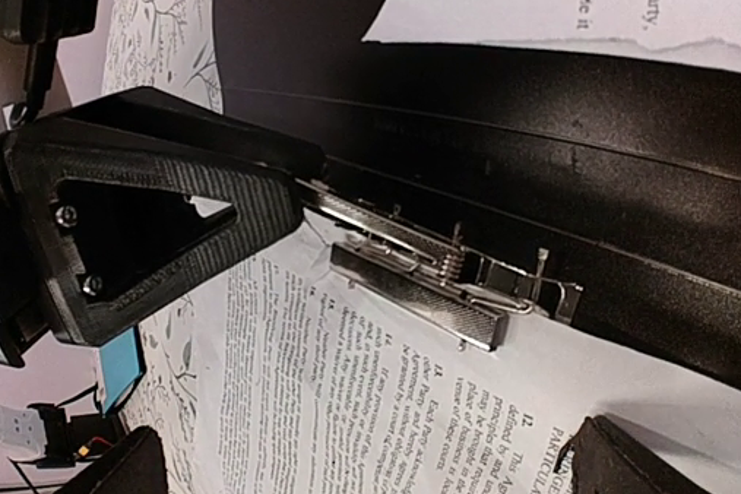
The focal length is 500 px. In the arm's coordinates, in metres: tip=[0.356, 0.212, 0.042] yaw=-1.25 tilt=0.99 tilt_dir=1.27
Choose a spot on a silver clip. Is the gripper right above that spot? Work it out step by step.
Silver clip: at (443, 269)
Going straight down, the gripper lands at: (488, 408)
Offset right in the picture: about -0.009 m
Offset up in the picture: about 0.038 m
Picture right, in the arm's axes = (cos(yaw), sin(yaw)) = (cos(-1.25), sin(-1.25)) = (0.315, -0.949)
Picture up, in the arm's axes = (-sin(yaw), cos(yaw)) = (0.949, 0.315)
Move = offset right * picture right + offset up * picture up = -0.009 * (0.315, -0.949) + 0.038 * (0.949, 0.315) = (0.033, 0.021) m
Goal = tip + move = (0.356, 0.212) + (0.033, 0.021) = (0.389, 0.233) m
Distance to move = sqrt(0.033^2 + 0.021^2) = 0.039 m
Lined up (within 0.02 m)? 0.039 >= 0.02, so no
